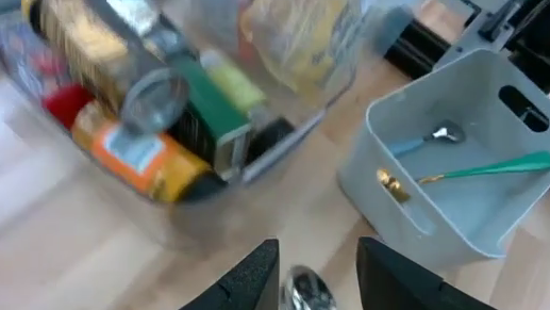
With a tolerance of 0.04 m, is the gripper pointed at the grey caddy located at (x=445, y=225)?
no
Check: the teal-handled spoon located at (x=489, y=168) lies to the left of the end effector?
no
How far away along the pointing direction is the teal-handled spoon located at (x=489, y=168) from the gripper fingertips, in m?
0.213 m
Given the gripper's current pointing direction, how far ahead of the fingertips is the orange-handled spoon located at (x=312, y=307), in m?
0.112 m
In the direction the gripper is pointing, how far off is the grey caddy located at (x=445, y=225), in m?
0.107 m
